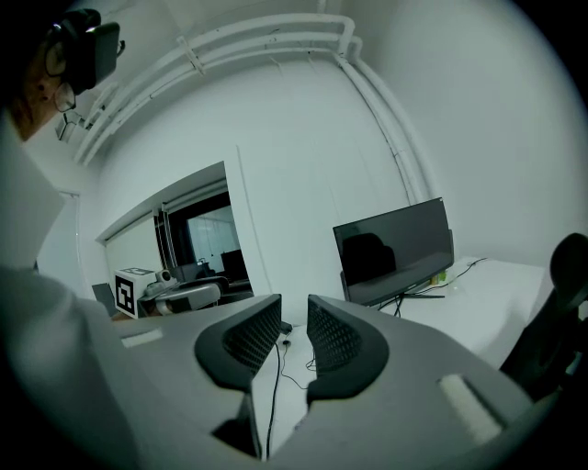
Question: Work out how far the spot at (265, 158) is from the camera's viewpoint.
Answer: 77.0 cm

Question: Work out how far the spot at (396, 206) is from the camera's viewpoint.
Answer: 75.2 cm

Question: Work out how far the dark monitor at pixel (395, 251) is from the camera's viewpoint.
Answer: 50.7 cm

